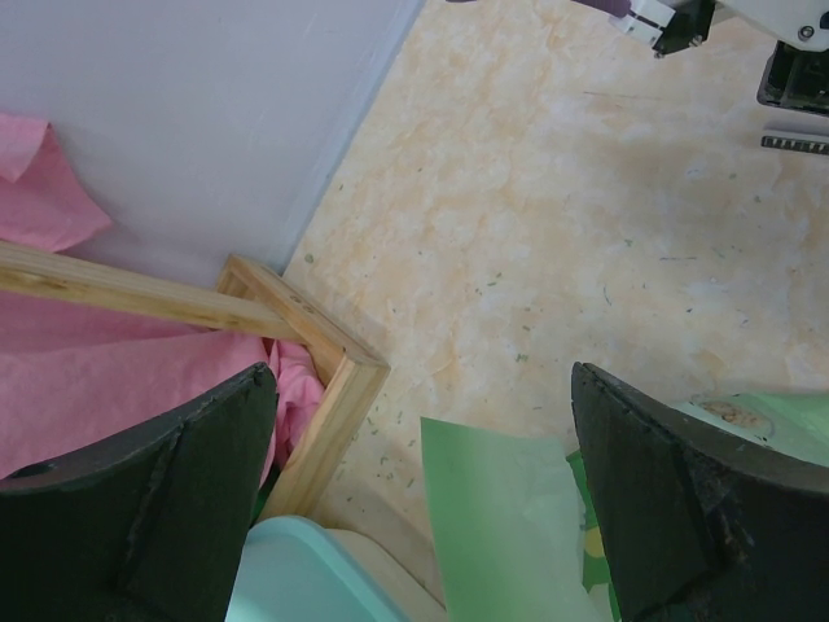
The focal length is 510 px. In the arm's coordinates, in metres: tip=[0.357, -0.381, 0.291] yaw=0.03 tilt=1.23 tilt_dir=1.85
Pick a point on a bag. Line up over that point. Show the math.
Bag: pixel (512, 517)
Where the gripper would land: (639, 424)
Offset right in the image: about -0.029 m
Offset up in the image: about -0.051 m
Image right, in the arm's axes = (cos(yaw), sin(yaw)) = (cos(0.03), sin(0.03)) = (1.000, 0.030)
Image up, in the arm's axes = (-sin(yaw), cos(yaw)) = (-0.030, 1.000)
Move = offset right * image right + offset up * image up = -0.029 * (1.000, 0.030) + (-0.051) * (-0.030, 1.000) = (-0.027, -0.052) m
New position = tip + move = (0.357, -0.381) + (-0.027, -0.052) = (0.330, -0.433) m
Distance to move = sqrt((-0.027)^2 + (-0.052)^2) = 0.059 m
Lined up before moving (within 0.02 m)? 0.059 >= 0.02, so no
